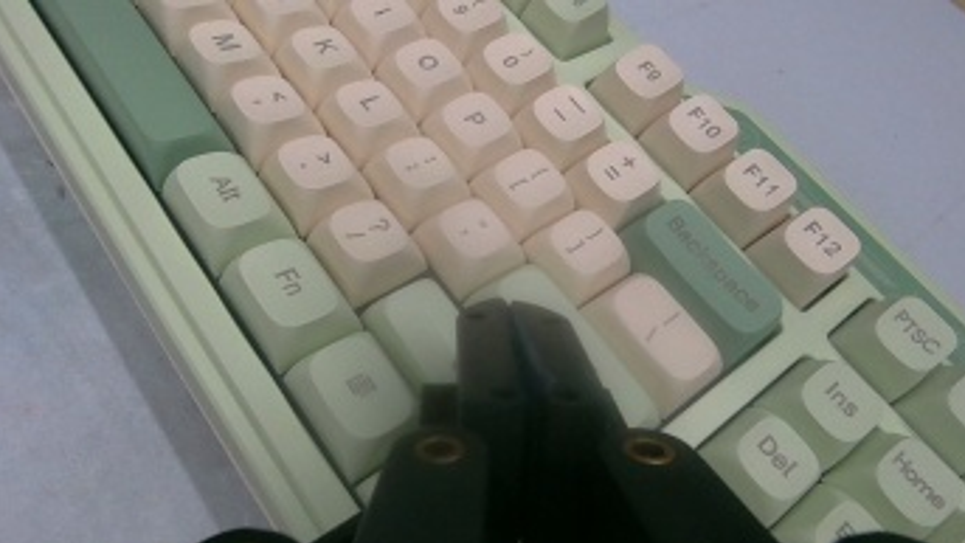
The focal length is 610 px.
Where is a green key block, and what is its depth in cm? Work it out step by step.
Position in the image: (679, 248)
Edges: (646, 217), (763, 338)
Size in the image = √((763 - 646)² + (338 - 217)²) = 168 px
Physical size ≈ 3.4 cm
Distance from the camera = focal length × physical size / size in the image = 610 × 3.4 / 168 = 12.3 cm
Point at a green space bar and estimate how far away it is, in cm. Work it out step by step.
Position in the image: (153, 108)
Edges: (97, 99), (165, 54)
Size in the image = √((165 - 97)² + (99 - 54)²) = 82 px
Physical size ≈ 1.7 cm
Distance from the camera = focal length × physical size / size in the image = 610 × 1.7 / 82 = 12.6 cm
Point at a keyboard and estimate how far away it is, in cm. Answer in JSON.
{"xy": [361, 164], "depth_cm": 12.9}
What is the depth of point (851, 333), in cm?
13.1
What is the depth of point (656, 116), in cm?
14.7
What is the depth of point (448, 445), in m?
0.072
